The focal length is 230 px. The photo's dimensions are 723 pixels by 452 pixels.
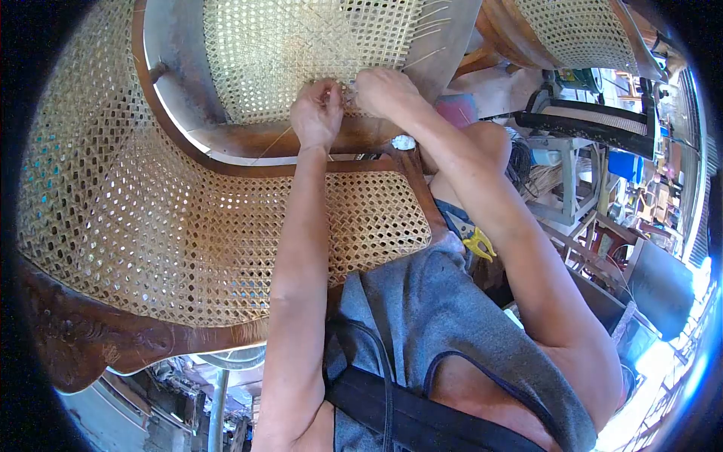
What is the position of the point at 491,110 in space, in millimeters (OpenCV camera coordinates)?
(563, -542, 869)

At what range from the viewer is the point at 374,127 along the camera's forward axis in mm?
462

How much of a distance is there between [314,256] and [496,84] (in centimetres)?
113.8

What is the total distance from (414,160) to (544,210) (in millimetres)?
922

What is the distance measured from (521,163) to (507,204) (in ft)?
2.586

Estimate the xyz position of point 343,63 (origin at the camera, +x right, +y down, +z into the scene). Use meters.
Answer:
(-0.044, -0.271, 0.311)

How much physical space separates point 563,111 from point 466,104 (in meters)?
0.578

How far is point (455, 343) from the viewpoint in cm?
21.3

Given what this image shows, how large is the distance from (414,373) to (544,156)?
3.745ft

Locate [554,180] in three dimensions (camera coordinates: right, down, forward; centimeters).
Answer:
(108.0, -27.2, 102.4)

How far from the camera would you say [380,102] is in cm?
28.2

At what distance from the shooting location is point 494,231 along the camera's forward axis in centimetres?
28.6

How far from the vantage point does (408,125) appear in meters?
0.283

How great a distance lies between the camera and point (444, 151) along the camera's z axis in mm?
278

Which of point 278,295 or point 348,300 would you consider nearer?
point 278,295

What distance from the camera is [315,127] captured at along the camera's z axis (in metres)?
0.318

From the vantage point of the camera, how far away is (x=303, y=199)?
0.308 metres

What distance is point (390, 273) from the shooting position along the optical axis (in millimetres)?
335

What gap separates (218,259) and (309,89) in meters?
0.299
